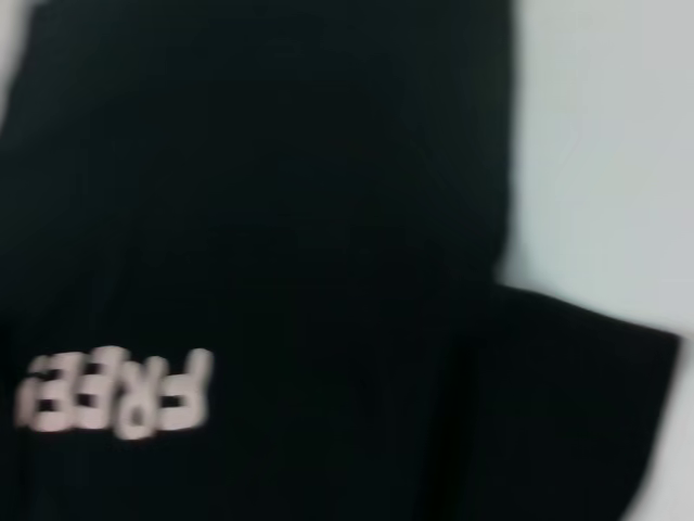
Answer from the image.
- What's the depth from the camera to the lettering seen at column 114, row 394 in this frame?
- 42.4 cm
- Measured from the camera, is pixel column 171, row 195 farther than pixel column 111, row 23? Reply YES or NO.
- NO
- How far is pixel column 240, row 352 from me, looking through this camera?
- 38.2 cm
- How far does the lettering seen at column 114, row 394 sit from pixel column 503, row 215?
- 27.0 cm
